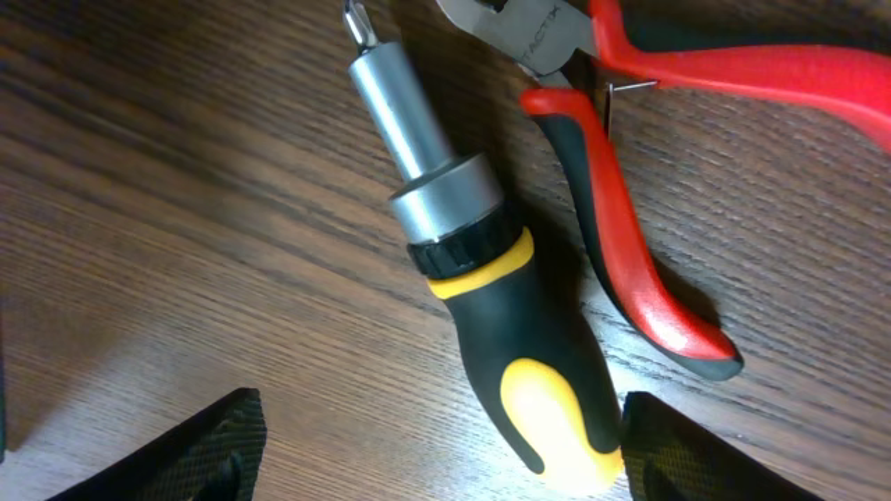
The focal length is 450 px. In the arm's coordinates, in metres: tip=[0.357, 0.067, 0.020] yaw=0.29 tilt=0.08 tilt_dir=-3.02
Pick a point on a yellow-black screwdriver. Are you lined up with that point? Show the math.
Yellow-black screwdriver: pixel (546, 394)
Going straight down, the gripper lands at: (450, 331)
Gap right in the image ≈ 0.022 m
Gap up in the image ≈ 0.007 m (measured parallel to the ground, though from here the point appears below the landing spot)
Image right, in the arm's axes = (cos(yaw), sin(yaw)) = (cos(0.29), sin(0.29)) = (0.958, 0.286)
Image up, in the arm's axes = (-sin(yaw), cos(yaw)) = (-0.286, 0.958)
Move = gap right * image right + gap up * image up = 0.022 * (0.958, 0.286) + 0.007 * (-0.286, 0.958) = (0.019, 0.013) m
Goal = tip + move = (0.357, 0.067) + (0.019, 0.013) = (0.376, 0.080) m
Length of the move = sqrt(0.019^2 + 0.013^2) = 0.023 m
Lined up (within 0.02 m)? 0.023 >= 0.02, so no
